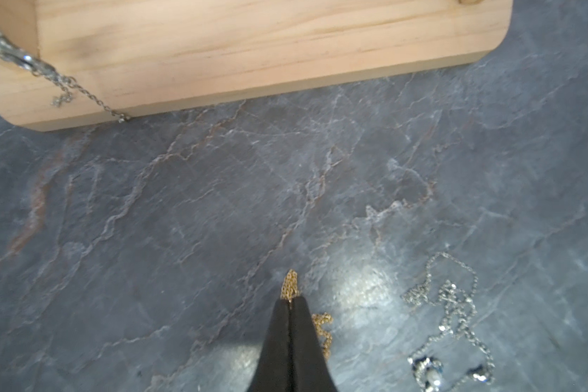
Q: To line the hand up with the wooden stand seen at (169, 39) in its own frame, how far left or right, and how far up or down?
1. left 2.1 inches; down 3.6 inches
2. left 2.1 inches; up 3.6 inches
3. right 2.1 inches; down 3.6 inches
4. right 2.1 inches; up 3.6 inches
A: 2.
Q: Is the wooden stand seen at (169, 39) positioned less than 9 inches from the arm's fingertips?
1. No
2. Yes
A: 2.
